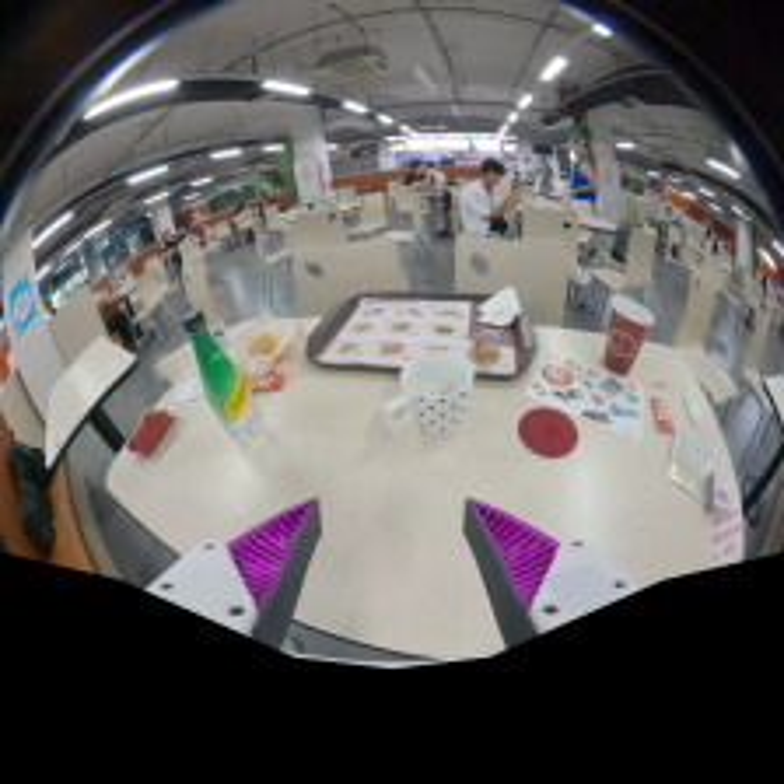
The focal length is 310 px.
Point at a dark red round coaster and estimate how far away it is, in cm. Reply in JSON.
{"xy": [544, 432], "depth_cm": 37.9}
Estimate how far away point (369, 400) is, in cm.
47.0
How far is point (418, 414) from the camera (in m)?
0.375
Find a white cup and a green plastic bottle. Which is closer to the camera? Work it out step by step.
White cup: pixel (439, 386), depth ≈ 42.1 cm
Green plastic bottle: pixel (225, 390), depth ≈ 32.4 cm
Depths: 32.4 < 42.1
Closer to the camera: green plastic bottle
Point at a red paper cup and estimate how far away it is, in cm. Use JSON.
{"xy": [631, 323], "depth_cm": 37.0}
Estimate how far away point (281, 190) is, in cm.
595.4
